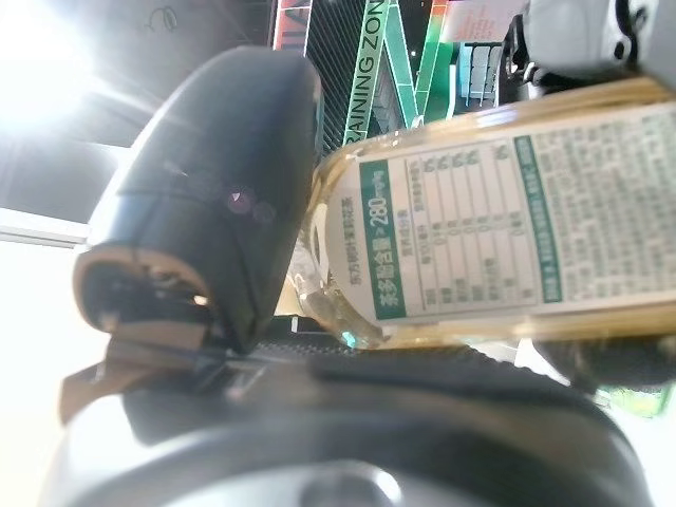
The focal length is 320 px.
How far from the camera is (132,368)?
0.052 meters

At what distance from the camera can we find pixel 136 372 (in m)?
0.052

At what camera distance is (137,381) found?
0.052 metres

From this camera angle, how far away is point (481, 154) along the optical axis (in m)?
0.078

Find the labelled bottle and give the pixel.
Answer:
(496, 231)

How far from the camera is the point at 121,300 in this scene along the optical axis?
5.5cm
